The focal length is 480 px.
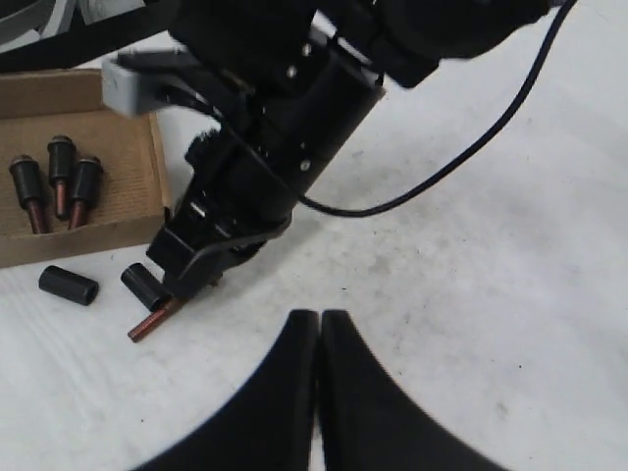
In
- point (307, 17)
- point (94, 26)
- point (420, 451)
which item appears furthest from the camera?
point (94, 26)

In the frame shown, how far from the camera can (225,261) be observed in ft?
0.966

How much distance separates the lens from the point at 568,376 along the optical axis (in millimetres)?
360

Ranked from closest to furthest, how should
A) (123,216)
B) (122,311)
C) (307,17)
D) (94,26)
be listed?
(307,17) < (122,311) < (123,216) < (94,26)

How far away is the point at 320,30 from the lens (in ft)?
0.766

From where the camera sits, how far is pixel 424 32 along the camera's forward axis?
20.8 centimetres

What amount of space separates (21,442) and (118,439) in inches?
2.14

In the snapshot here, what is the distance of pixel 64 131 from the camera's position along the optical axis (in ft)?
1.386

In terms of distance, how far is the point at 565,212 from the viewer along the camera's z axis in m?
0.457

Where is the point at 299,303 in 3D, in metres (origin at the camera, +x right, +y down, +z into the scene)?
(-0.011, 0.067, 0.362)

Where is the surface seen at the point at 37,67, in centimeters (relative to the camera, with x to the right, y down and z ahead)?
(-26.4, -14.0, 46.6)

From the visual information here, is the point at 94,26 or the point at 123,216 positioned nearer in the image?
the point at 123,216

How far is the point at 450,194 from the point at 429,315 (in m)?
0.129

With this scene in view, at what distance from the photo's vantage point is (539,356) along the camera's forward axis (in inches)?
14.43

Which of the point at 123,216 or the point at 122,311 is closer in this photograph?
the point at 122,311

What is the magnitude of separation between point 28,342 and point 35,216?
9.4 centimetres

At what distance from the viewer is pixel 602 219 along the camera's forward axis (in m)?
0.459

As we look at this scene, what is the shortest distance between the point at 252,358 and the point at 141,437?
0.081 meters

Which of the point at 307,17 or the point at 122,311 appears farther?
the point at 122,311

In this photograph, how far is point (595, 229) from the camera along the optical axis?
0.451 meters

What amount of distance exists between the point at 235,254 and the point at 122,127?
0.699 feet

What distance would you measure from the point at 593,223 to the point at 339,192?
0.240 meters

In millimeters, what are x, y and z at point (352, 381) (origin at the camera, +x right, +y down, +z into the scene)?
(6, 28, 83)
